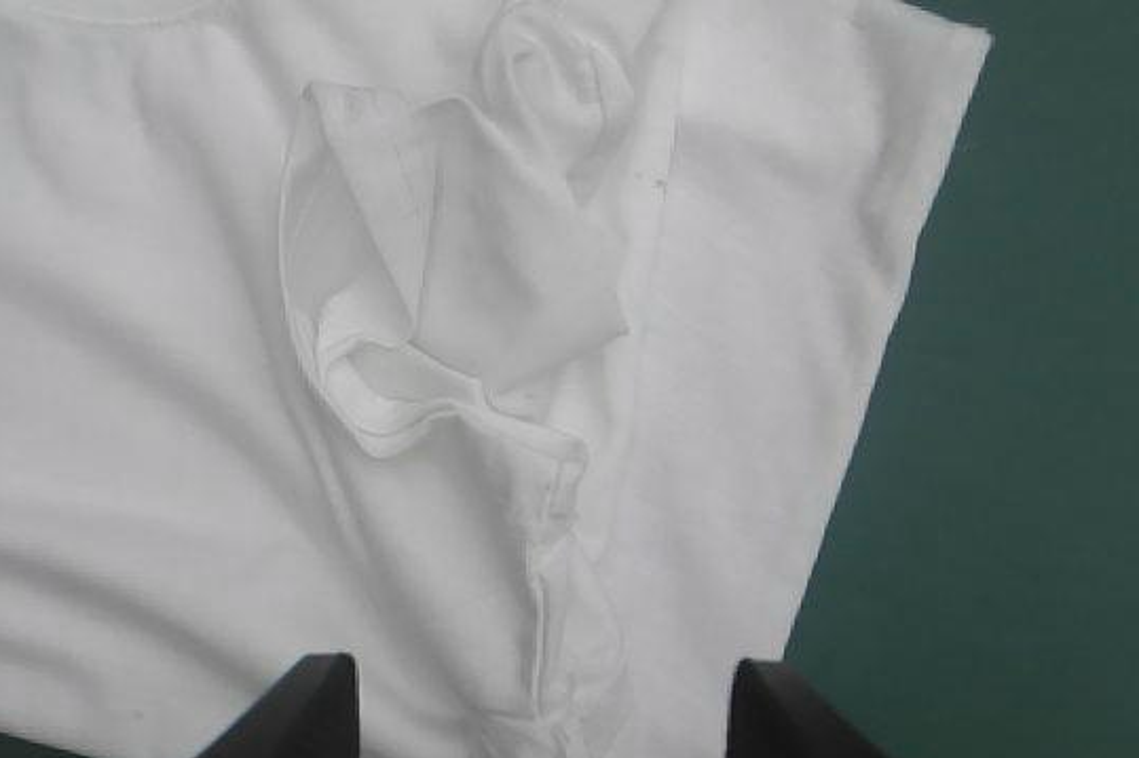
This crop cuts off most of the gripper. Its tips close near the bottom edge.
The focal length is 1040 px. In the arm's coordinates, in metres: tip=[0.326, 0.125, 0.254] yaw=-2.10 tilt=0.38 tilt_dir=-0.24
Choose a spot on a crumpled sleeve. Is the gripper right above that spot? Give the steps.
Crumpled sleeve: at (449, 294)
Where the gripper would land: (599, 580)
Error right in the picture: about -0.044 m
Error up in the picture: about 0.079 m
Picture right, in the arm's axes = (cos(yaw), sin(yaw)) = (cos(-2.10), sin(-2.10)) = (-0.505, -0.863)
Picture up, in the arm's axes = (-sin(yaw), cos(yaw)) = (0.863, -0.505)
Move = error right * picture right + error up * picture up = -0.044 * (-0.505, -0.863) + 0.079 * (0.863, -0.505) = (0.090, -0.002) m
Goal = tip + move = (0.326, 0.125) + (0.090, -0.002) = (0.416, 0.123) m
Distance to move = sqrt(0.090^2 + (-0.002)^2) = 0.090 m
Lined up (within 0.02 m)? 0.090 >= 0.02, so no
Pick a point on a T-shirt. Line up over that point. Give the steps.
T-shirt: at (110, 379)
Where the gripper would land: (599, 580)
Error right in the picture: about -0.140 m
Error up in the picture: about 0.053 m
Picture right, in the arm's axes = (cos(yaw), sin(yaw)) = (cos(-2.10), sin(-2.10)) = (-0.505, -0.863)
Picture up, in the arm's axes = (-sin(yaw), cos(yaw)) = (0.863, -0.505)
Move = error right * picture right + error up * picture up = -0.140 * (-0.505, -0.863) + 0.053 * (0.863, -0.505) = (0.116, 0.094) m
Goal = tip + move = (0.326, 0.125) + (0.116, 0.094) = (0.442, 0.219) m
Distance to move = sqrt(0.116^2 + 0.094^2) = 0.149 m
Lined up to begin with (within 0.02 m)? 0.149 >= 0.02, so no
